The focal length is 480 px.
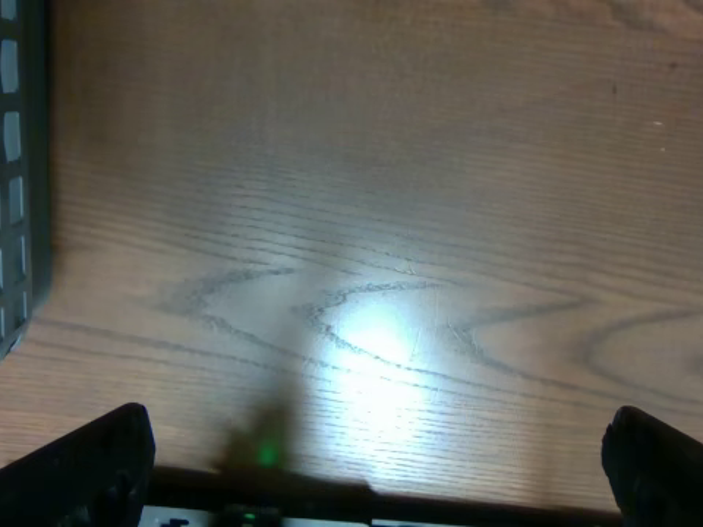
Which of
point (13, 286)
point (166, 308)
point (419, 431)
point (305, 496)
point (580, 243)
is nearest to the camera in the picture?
point (13, 286)

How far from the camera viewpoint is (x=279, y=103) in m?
0.30

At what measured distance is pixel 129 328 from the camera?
364mm

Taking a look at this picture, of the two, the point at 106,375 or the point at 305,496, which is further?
the point at 305,496

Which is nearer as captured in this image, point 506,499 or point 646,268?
point 646,268

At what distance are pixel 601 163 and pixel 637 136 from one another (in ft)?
0.09

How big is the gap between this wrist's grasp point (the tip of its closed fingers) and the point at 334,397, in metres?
0.29

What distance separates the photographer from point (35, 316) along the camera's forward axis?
0.36 meters

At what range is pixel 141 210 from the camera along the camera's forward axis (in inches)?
13.10

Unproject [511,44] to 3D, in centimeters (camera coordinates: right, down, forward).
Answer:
(9.9, -13.5, 28.7)

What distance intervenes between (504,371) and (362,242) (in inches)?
5.96

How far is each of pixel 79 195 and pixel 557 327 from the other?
352 mm

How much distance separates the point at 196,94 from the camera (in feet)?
1.00

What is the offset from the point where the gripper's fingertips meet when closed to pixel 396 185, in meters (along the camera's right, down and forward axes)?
(0.026, -0.087, 0.224)

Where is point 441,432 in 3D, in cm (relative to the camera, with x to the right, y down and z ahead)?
(7.4, 13.9, 38.5)

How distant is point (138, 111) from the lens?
0.31 m

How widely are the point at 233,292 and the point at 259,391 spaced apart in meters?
0.09

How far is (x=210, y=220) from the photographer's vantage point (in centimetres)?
33.3

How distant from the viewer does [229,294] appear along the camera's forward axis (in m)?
0.35

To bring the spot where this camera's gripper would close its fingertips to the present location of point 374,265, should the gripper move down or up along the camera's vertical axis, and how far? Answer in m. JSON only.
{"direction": "up", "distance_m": 0.032}

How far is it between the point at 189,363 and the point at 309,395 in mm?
96

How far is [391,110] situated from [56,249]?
0.25 metres

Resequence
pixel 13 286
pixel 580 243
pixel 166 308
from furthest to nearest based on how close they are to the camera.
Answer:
1. pixel 166 308
2. pixel 580 243
3. pixel 13 286

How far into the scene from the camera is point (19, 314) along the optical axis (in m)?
0.31

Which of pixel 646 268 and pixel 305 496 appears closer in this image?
pixel 646 268

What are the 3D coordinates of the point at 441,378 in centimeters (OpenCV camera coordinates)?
(7.0, 9.0, 36.8)

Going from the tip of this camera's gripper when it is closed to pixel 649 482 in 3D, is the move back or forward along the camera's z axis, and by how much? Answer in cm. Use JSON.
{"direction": "back", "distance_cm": 1.7}
